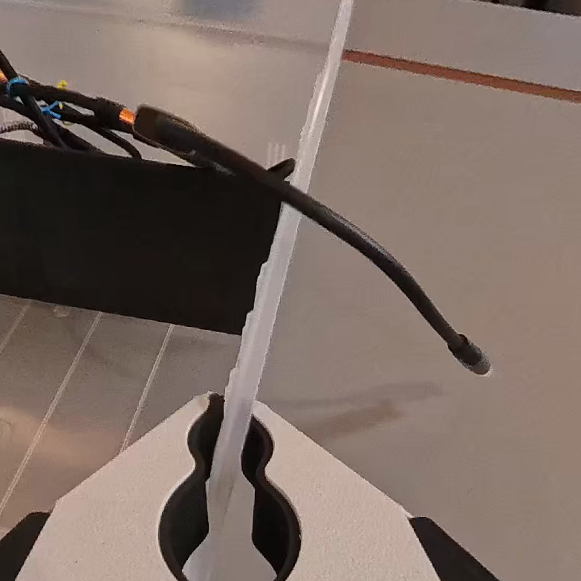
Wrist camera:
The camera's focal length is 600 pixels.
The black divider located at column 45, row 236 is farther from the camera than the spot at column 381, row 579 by 6 inches.
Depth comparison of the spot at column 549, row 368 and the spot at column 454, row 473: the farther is the spot at column 549, row 368.
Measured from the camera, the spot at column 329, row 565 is 3 inches away.
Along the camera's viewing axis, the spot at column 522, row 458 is 9 inches out.
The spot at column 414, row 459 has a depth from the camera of 9 inches.
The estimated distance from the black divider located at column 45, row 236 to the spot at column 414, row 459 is 6 inches.
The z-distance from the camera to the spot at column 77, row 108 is 9 inches.
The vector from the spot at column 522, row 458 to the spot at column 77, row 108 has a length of 8 inches.
